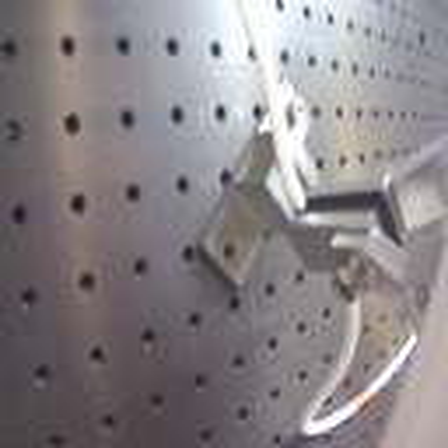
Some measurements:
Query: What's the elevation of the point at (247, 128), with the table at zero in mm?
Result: Relative to the table, the height of the point at (247, 128) is 0 millimeters.
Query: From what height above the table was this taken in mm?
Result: The camera is 152 millimeters above the table.
